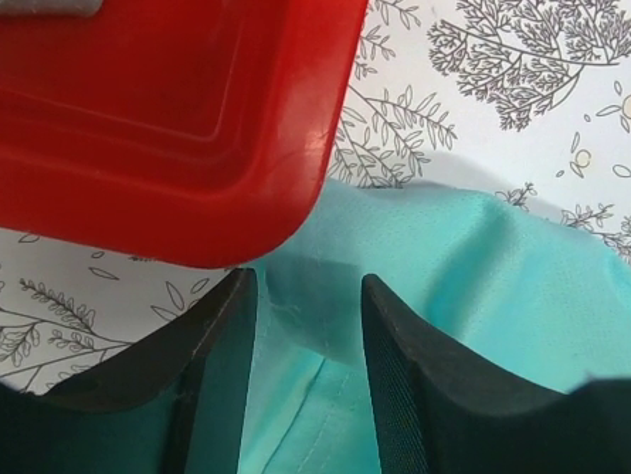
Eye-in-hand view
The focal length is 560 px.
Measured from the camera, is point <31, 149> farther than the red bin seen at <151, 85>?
No.

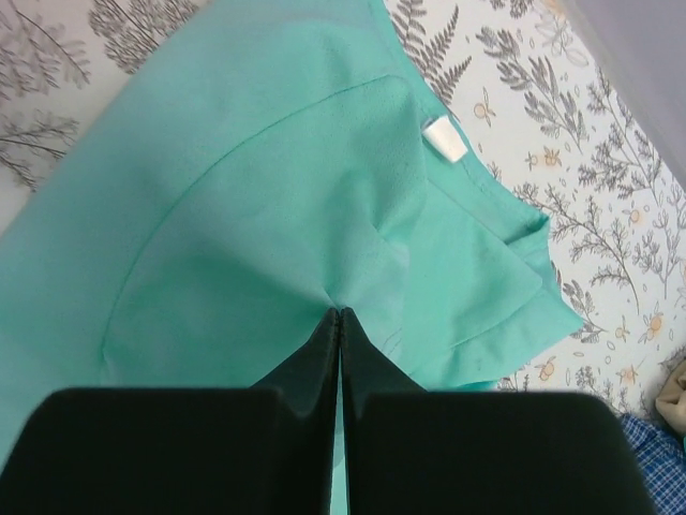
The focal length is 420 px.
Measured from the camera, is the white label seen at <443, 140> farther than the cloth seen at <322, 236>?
Yes.

